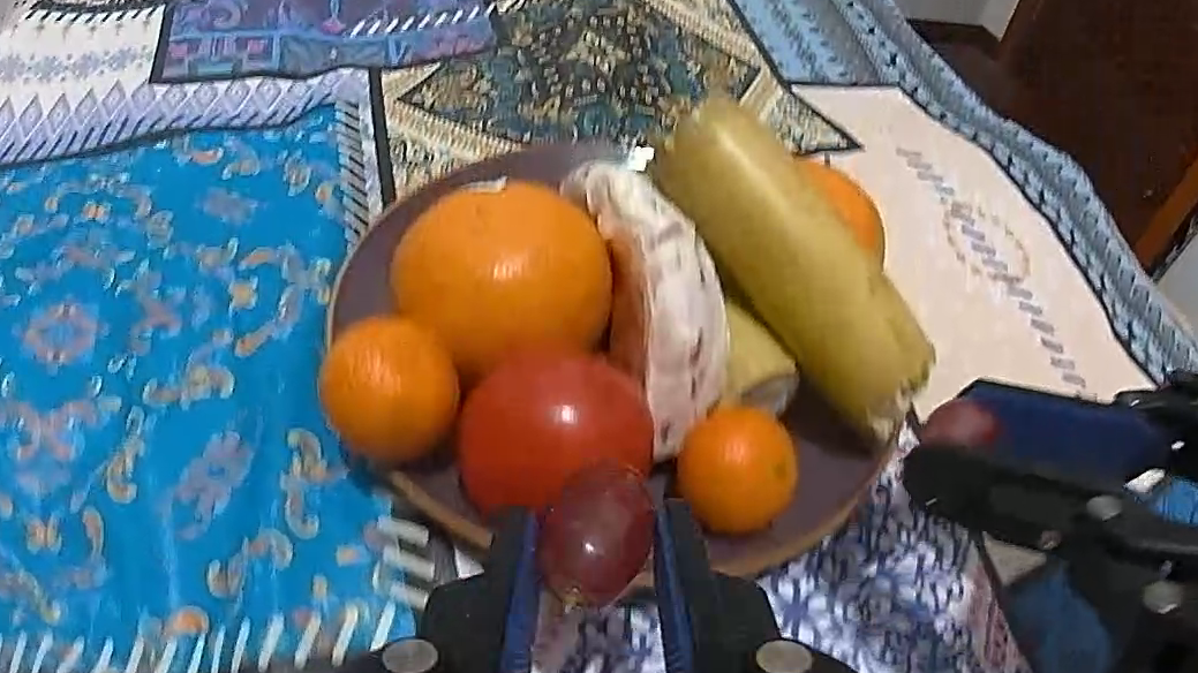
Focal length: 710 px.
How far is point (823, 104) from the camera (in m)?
0.386
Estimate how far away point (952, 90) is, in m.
0.448
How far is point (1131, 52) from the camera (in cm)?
141.2
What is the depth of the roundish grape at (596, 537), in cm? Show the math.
Physical span ~ 2.5 cm
Edge pixels: (596, 467), (596, 609)
Span in pixels = 609 - 467 = 142 px
Depth = focal length * physical span / span in pixels = 710 * 2.5 / 142 = 12.5 cm
